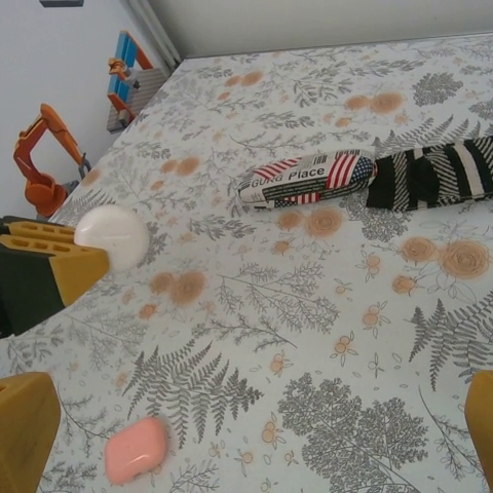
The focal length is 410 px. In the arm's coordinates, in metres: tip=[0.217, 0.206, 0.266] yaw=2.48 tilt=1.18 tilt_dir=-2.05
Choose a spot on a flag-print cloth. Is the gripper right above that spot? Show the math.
Flag-print cloth: at (312, 179)
Where the gripper would land: below the picture
Gap right in the picture ~ -0.030 m
Gap up in the picture ~ 0.304 m
Picture right, in the arm's axes = (cos(yaw), sin(yaw)) = (cos(2.48), sin(2.48)) = (-0.789, 0.614)
Picture up, in the arm's axes = (-sin(yaw), cos(yaw)) = (-0.614, -0.789)
Move = gap right * picture right + gap up * picture up = -0.030 * (-0.789, 0.614) + 0.304 * (-0.614, -0.789) = (-0.163, -0.258) m
Target = tip + move = (0.217, 0.206) + (-0.163, -0.258) = (0.054, -0.052) m
Length of the move = sqrt((-0.163)**2 + (-0.258)**2) = 0.305 m
Lined up (within 0.02 m)? 0.305 >= 0.02, so no
